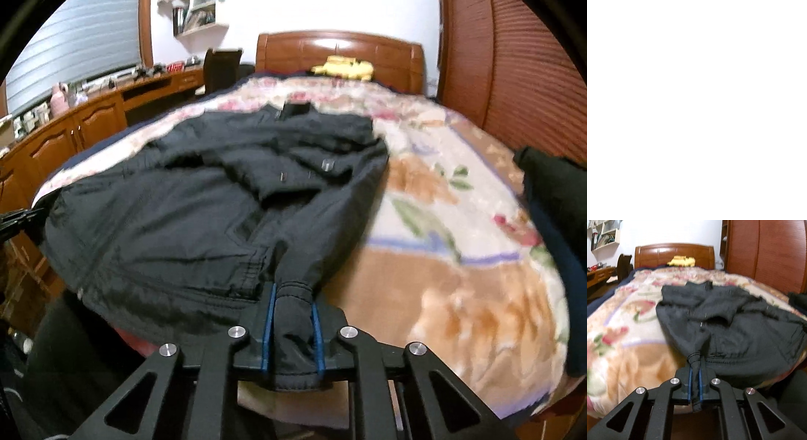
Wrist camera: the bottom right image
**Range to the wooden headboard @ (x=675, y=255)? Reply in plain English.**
I'd say 1.526 m.

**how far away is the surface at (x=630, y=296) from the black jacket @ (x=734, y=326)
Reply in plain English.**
Roughly 0.523 m in a straight line.

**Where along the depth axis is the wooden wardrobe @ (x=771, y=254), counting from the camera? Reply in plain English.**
I'd estimate 0.756 m.

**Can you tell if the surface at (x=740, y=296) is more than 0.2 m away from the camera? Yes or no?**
Yes.

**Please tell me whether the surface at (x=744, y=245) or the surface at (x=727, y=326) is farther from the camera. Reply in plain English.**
My answer is the surface at (x=744, y=245).

